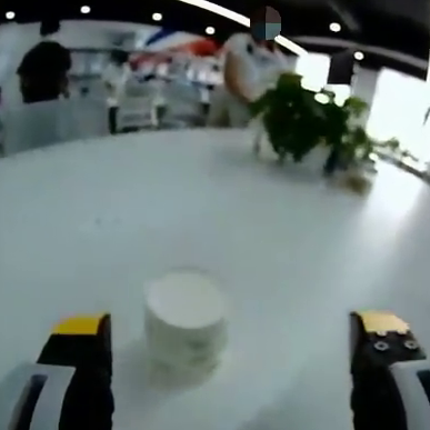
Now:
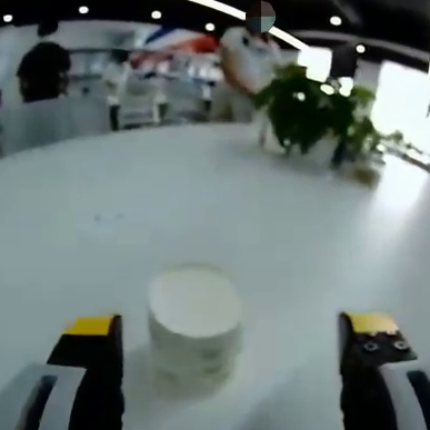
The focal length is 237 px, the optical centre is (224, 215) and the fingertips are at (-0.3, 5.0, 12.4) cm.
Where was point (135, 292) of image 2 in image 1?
[130, 293]
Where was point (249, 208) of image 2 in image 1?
[241, 215]
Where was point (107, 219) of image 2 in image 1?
[104, 222]
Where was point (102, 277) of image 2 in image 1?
[99, 277]
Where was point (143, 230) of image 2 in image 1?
[139, 234]
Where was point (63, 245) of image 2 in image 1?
[62, 246]
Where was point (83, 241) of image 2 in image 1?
[81, 243]
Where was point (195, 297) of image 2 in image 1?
[186, 296]
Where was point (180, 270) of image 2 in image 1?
[173, 272]
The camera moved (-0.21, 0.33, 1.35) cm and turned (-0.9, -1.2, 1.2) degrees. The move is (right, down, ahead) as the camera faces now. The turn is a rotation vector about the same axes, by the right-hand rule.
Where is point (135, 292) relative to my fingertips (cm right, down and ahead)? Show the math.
Match in image 1: (130, 293)
Lens distortion: too large to triangulate
Estimated depth: about 20.2 cm
Right of the camera: about -8.4 cm
Down from the camera: about 7.2 cm
Offset = (right, down, depth) - fingertips = (-8.4, 7.2, 20.2) - (-0.3, 5.0, 12.4) = (-8.1, 2.2, 7.8) cm
Between the fingers? no
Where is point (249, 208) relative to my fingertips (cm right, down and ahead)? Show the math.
Match in image 1: (241, 215)
Lens distortion: small
With the camera's turn undone = (241, 215) rotated by (0.9, 1.2, -1.2) degrees = (246, 211)
Parallax in x = 246 - 249 = -3 px, too small to triangulate
Estimated depth: about 37.8 cm
Right of the camera = (x - centre x) * depth / focal length = (249 - 224) * 37.8 / 237 = 4.0 cm
Down from the camera = (y - centre y) * depth / focal length = (208 - 215) * 37.8 / 237 = -1.1 cm
Offset = (right, down, depth) - fingertips = (4.0, -1.1, 37.8) - (-0.3, 5.0, 12.4) = (4.3, -6.1, 25.4) cm
Between the fingers? no
